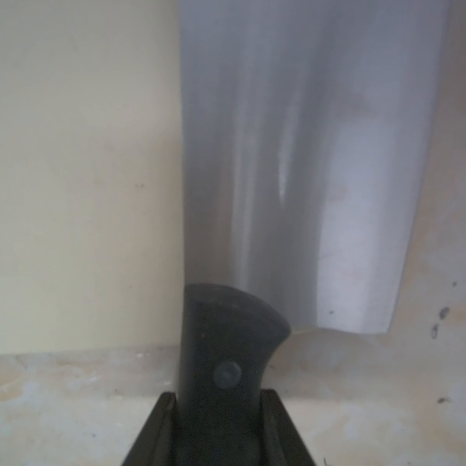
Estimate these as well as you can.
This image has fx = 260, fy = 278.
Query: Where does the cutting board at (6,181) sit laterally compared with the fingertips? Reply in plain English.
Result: Compared with the fingertips, the cutting board at (6,181) sits off to the side by 0.06 m left.
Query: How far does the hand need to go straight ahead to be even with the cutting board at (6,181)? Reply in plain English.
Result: Only counting the approach direction, the cutting board at (6,181) is forward of the fingertip plane by 0.01 m.
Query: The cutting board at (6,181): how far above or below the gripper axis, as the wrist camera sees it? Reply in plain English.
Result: The TCP, moving up or down in the tool frame to center on the cutting board at (6,181), needs to go 0.07 m up.
